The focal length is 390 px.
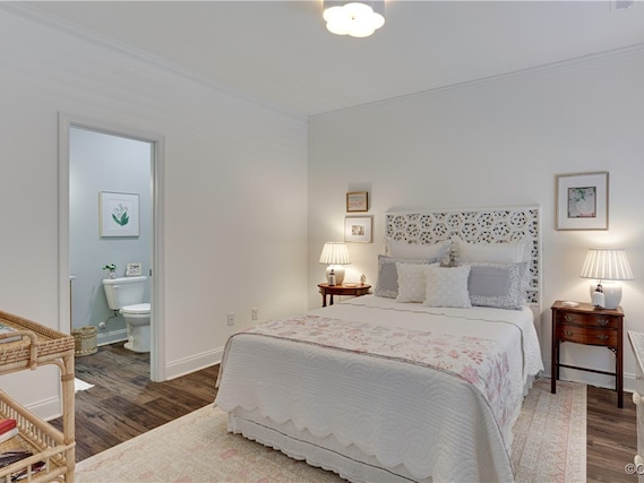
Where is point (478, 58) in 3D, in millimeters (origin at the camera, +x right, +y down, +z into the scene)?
(1297, -1518, 3165)

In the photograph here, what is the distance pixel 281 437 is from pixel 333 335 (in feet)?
2.12

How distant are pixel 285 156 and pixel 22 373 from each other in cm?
315

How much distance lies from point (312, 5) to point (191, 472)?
9.32 ft

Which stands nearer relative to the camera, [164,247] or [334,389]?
[334,389]

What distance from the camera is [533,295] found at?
3.37m

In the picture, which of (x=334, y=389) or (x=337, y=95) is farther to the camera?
(x=337, y=95)

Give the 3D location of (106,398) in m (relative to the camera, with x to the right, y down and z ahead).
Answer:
(-1.64, 1.21, 3.02)

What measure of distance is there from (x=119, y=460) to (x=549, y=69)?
428cm

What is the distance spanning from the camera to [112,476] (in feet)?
6.77

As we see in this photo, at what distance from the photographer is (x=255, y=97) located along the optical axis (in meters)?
4.15

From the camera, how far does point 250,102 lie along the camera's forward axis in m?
4.14

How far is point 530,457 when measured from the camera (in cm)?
214

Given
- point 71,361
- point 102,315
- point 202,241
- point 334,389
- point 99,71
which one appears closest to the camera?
point 71,361

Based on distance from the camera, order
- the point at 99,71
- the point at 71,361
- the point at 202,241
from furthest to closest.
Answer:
the point at 202,241 > the point at 99,71 > the point at 71,361

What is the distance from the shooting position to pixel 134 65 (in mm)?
3139

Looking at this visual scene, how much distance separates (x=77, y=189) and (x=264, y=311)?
8.19 feet

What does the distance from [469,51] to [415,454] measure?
290 centimetres

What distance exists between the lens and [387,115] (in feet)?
14.0

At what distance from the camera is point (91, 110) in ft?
9.51

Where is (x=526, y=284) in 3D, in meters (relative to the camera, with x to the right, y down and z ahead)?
(1.81, 0.38, 3.36)

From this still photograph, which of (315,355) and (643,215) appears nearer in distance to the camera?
(315,355)

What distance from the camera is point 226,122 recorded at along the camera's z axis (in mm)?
3911
